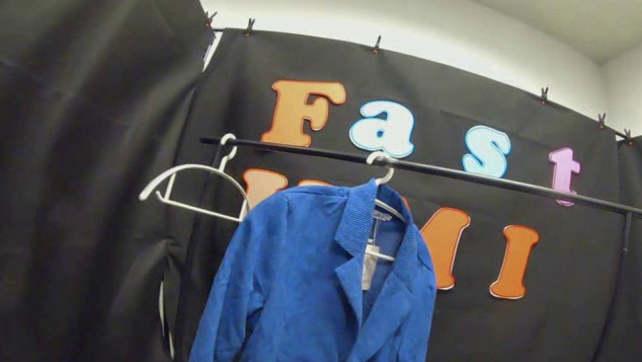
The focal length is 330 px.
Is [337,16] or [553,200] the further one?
[337,16]

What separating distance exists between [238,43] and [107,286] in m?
1.166

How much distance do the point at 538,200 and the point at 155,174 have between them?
1356 millimetres

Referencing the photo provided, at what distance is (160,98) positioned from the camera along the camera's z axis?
983 mm

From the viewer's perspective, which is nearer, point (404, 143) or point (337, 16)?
point (404, 143)

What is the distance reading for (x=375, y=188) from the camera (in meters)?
0.521

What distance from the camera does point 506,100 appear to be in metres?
1.133

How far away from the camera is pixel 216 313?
0.378m

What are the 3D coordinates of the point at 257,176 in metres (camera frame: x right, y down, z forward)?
(-0.216, -0.018, 1.088)

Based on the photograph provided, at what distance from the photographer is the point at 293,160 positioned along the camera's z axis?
1095 mm

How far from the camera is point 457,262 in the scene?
0.979m

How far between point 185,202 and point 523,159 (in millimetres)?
1246

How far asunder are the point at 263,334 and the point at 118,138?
753 mm

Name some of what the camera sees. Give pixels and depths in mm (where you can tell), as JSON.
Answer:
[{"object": "black rail", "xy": [443, 171], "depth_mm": 523}, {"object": "empty white hanger", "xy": [195, 189]}, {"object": "blue jacket", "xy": [319, 324], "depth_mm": 462}]

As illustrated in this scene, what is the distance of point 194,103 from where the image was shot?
3.903 ft

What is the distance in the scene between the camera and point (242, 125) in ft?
3.812

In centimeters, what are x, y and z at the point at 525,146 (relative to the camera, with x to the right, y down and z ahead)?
(75.9, -17.0, 104.2)

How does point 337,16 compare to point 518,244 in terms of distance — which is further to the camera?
point 337,16
